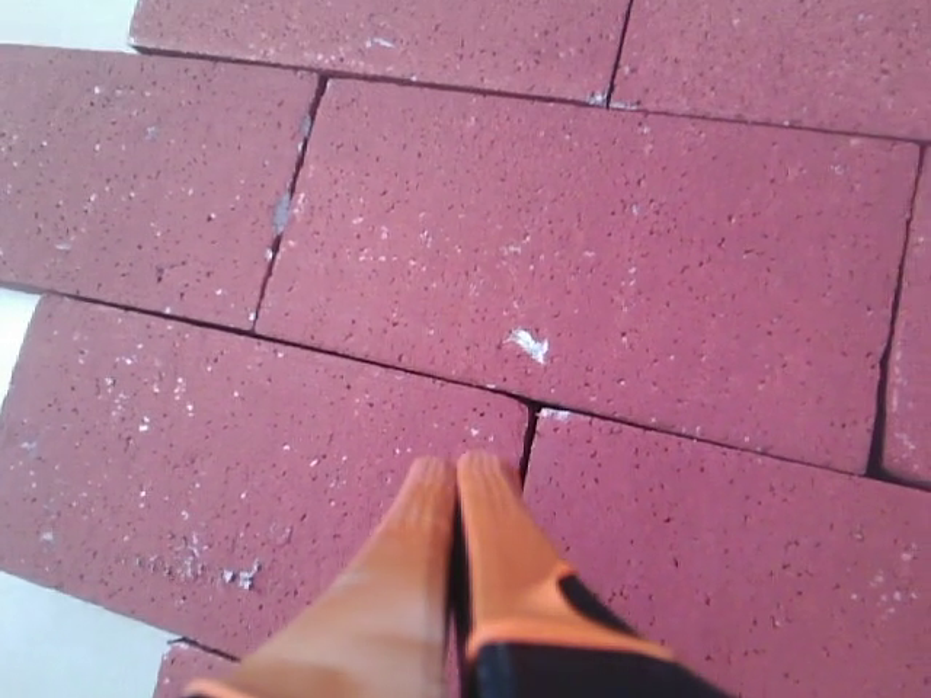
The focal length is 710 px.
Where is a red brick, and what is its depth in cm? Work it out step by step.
Location: (176, 457)
Opposite edges: (214, 646), (281, 346)
Span in pixels = sqrt((281 - 214)**2 + (646 - 346)**2) = 307 px
Real span ~ 11.9 cm
Distance from the camera = focal length * real span / span in pixels = 710 * 11.9 / 307 = 27.5 cm
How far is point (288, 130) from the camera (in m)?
0.321
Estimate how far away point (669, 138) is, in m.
0.278
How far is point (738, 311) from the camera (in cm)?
25.9
